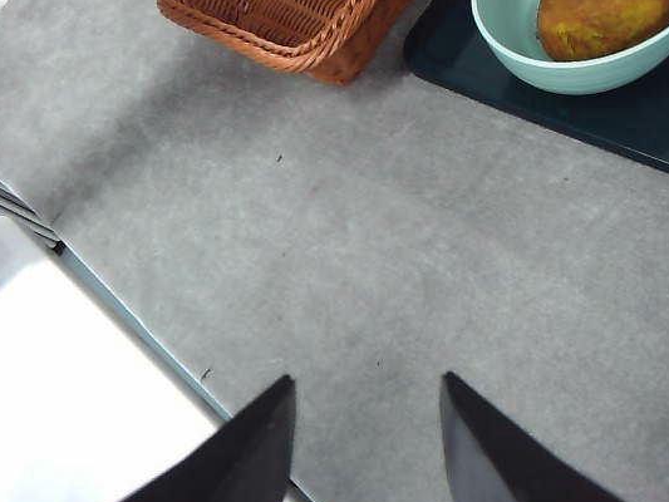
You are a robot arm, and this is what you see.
**Question:** Which is nearer to the camera, would you say: the point at [476, 451] or the point at [134, 48]? Reply in plain English.
**Answer:** The point at [476, 451] and the point at [134, 48] differ in depth, and the closer of them is the point at [476, 451].

**Question:** Which is nearer to the camera, would you say: the point at [126, 246] or the point at [482, 497]? Reply in plain English.
**Answer:** The point at [126, 246] and the point at [482, 497] differ in depth, and the closer of them is the point at [482, 497].

**Question:** Which is nearer to the camera, would you say: the point at [21, 138] or the point at [286, 160]? Reply in plain English.
**Answer:** The point at [21, 138] and the point at [286, 160] differ in depth, and the closer of them is the point at [286, 160].

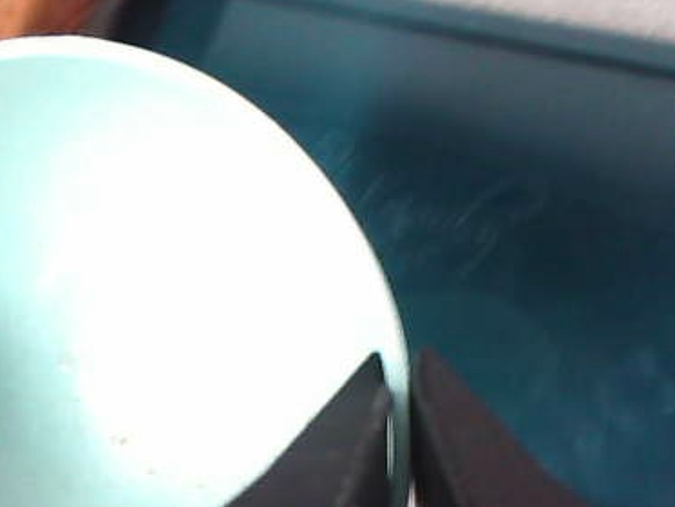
**Question:** Which is nearer to the camera, would you say: the point at [371, 102] or the point at [66, 209]? Reply in plain English.
**Answer:** The point at [371, 102] and the point at [66, 209] differ in depth, and the closer of them is the point at [66, 209].

**Question:** Which is nearer to the camera, would you say: the point at [402, 89] or the point at [167, 218]? Reply in plain English.
**Answer:** The point at [402, 89] and the point at [167, 218] differ in depth, and the closer of them is the point at [167, 218].

**Question:** Which is nearer to the camera, would you say: the point at [460, 478] or the point at [91, 122]? Reply in plain English.
**Answer:** The point at [460, 478] and the point at [91, 122] differ in depth, and the closer of them is the point at [460, 478].

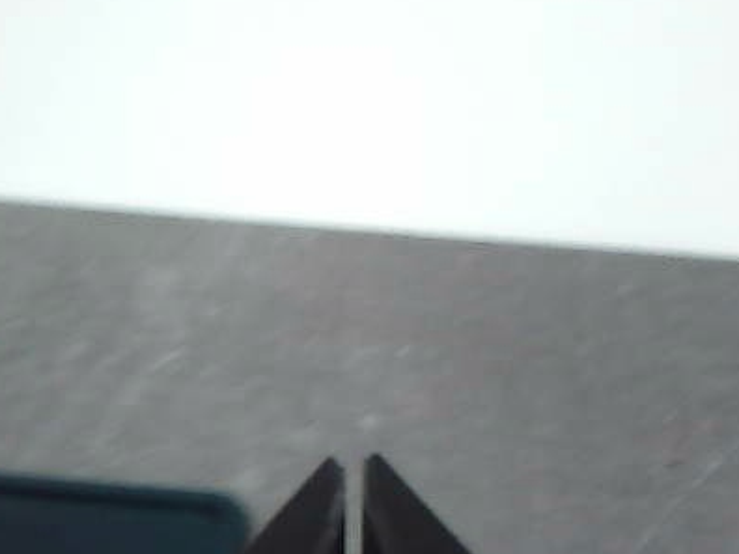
**Question:** Which is nearer to the camera, would you say: the point at [262, 191] or the point at [685, 469]? Reply in plain English.
**Answer:** The point at [262, 191] and the point at [685, 469] differ in depth, and the closer of them is the point at [685, 469].

**Question:** Which is nearer to the camera, would you say: the point at [262, 379] or the point at [84, 207]? Reply in plain English.
**Answer:** The point at [262, 379] and the point at [84, 207] differ in depth, and the closer of them is the point at [262, 379].

